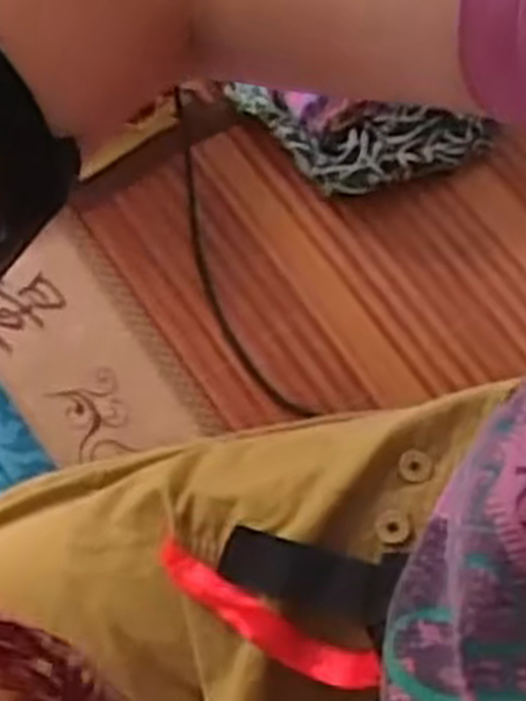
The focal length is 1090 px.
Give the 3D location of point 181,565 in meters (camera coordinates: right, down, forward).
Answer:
(-0.044, 0.117, 0.592)

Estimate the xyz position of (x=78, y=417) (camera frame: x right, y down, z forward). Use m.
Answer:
(-0.123, 0.045, 0.736)

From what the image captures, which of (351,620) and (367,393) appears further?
(367,393)

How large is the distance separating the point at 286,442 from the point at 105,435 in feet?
0.491

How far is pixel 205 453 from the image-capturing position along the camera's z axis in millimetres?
649

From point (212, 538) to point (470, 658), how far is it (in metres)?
0.263

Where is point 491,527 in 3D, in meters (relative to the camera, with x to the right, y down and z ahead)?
(0.071, 0.055, 0.333)

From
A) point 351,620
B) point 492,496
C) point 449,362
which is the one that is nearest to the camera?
point 492,496

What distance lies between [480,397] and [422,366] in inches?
5.58

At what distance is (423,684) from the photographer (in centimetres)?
42.9

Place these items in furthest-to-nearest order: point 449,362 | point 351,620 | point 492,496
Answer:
point 449,362, point 351,620, point 492,496

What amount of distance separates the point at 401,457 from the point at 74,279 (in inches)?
11.11

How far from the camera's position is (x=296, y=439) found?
636 millimetres

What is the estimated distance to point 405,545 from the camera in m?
0.580

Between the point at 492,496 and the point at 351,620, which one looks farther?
the point at 351,620

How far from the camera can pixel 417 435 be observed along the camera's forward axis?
0.602 metres

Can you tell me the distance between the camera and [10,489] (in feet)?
2.302

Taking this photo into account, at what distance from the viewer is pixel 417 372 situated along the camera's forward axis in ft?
2.465

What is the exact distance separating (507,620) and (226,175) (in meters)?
0.503

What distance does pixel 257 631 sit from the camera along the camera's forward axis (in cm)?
56.9

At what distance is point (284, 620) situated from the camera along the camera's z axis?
56.7 centimetres

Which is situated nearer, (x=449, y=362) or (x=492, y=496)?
(x=492, y=496)

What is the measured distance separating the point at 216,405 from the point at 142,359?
60mm
